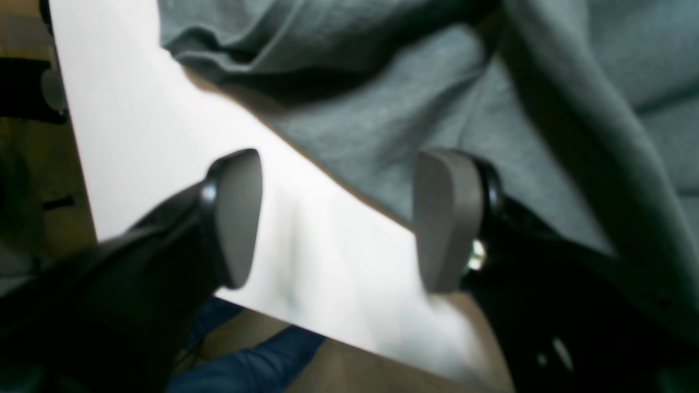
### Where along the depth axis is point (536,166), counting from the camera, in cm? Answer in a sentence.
The camera is separated from point (536,166) by 10.3 cm.

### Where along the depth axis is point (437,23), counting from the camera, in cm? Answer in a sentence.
The camera is separated from point (437,23) by 10.6 cm.

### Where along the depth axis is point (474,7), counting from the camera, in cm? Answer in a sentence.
The camera is separated from point (474,7) by 10.1 cm.

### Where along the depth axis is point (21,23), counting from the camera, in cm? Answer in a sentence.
The camera is separated from point (21,23) by 80.5 cm.

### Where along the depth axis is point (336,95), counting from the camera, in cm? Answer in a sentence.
The camera is separated from point (336,95) by 12.7 cm.

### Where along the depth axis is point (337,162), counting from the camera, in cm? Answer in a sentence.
The camera is separated from point (337,162) by 12.8 cm.

